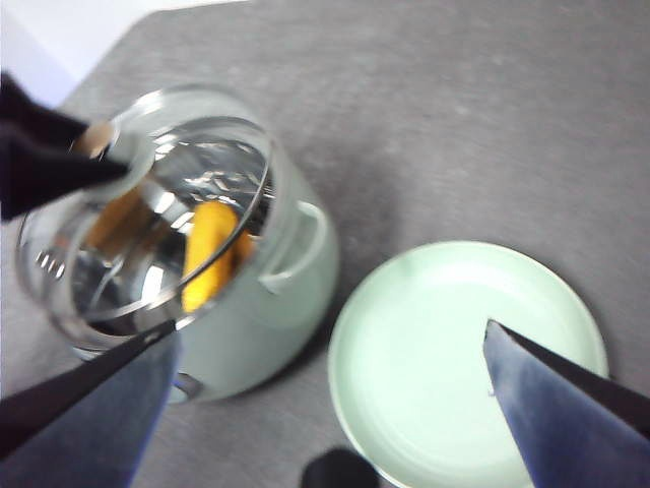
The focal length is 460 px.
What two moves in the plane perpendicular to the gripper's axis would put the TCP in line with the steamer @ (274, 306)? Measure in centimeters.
4.5 cm left / 10.2 cm down
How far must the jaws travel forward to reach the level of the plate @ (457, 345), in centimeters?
20.2 cm
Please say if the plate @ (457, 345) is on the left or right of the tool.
Right
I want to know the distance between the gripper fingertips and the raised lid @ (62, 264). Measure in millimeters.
365 mm
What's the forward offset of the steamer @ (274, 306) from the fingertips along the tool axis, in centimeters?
19.8 cm
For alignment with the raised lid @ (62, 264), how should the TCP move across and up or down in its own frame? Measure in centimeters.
23.9 cm left / 9.4 cm down
